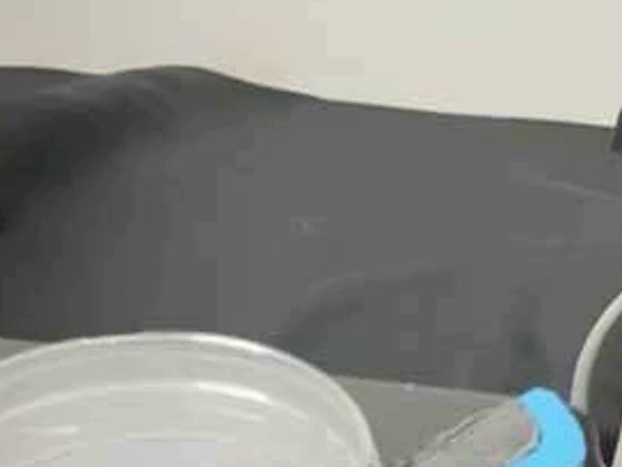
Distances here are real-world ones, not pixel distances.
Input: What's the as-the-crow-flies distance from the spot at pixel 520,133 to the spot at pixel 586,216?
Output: 23.1cm
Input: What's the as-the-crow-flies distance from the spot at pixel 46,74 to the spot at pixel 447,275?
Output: 62.7cm
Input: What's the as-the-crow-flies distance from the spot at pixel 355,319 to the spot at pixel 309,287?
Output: 4.2cm
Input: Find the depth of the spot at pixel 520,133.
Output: 89.3cm
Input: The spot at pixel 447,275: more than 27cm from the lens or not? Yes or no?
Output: Yes
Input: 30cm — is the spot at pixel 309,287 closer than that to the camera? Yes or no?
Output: No
